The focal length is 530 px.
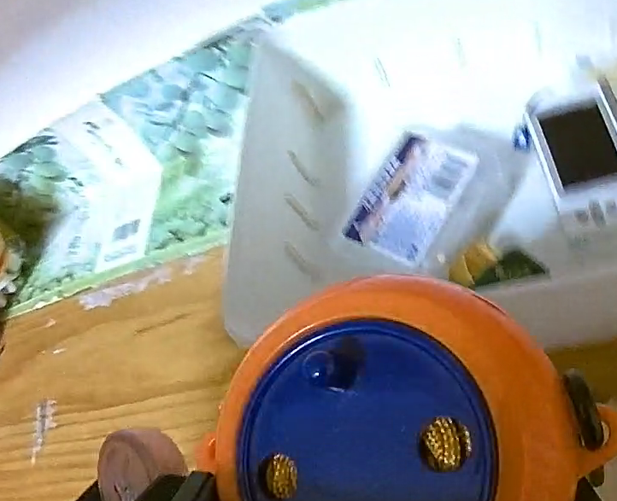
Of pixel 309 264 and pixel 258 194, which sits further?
pixel 309 264

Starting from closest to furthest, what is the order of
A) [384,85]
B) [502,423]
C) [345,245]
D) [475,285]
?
1. [502,423]
2. [475,285]
3. [345,245]
4. [384,85]

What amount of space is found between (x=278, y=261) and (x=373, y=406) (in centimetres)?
19.2

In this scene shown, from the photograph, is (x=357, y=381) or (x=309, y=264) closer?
(x=357, y=381)

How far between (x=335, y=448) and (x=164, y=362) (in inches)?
10.69

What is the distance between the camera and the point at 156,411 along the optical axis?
32.6cm

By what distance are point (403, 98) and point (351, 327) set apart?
12.25 inches

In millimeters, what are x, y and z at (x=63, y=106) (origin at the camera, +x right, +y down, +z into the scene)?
(-205, -125, 397)

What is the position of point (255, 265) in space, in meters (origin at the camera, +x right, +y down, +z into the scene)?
(-0.026, 0.007, 0.260)

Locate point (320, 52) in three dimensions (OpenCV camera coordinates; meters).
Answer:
(0.005, -0.142, 0.360)

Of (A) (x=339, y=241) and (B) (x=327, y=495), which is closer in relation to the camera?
(B) (x=327, y=495)

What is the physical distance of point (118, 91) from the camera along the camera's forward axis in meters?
0.391

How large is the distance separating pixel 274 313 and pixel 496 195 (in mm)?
150

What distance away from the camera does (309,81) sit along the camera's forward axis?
37.9 cm

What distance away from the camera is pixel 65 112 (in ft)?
1.319

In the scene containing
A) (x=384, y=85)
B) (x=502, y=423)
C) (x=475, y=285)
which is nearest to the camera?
(x=502, y=423)

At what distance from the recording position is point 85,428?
347 mm

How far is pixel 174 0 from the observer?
33.0 centimetres

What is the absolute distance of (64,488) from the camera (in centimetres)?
32.9

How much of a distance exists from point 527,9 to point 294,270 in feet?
0.783

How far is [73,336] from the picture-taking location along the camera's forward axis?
40.3cm

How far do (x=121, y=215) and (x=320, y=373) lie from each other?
39.6cm

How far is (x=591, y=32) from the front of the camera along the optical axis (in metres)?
0.320
